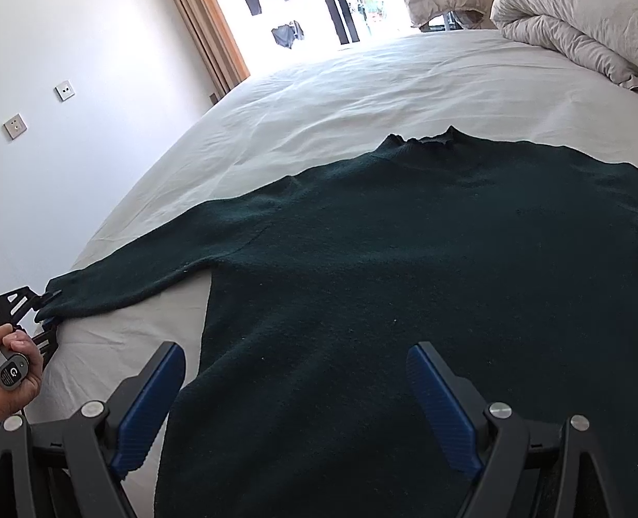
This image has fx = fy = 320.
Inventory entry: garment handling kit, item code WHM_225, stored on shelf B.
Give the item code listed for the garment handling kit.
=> The item code for the garment handling kit is WHM_225.
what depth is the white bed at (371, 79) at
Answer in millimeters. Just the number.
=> 704
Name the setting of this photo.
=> A bedroom
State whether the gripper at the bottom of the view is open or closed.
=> Open
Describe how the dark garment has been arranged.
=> It is spread out mostly flat with a sleeve stretched out to the left.
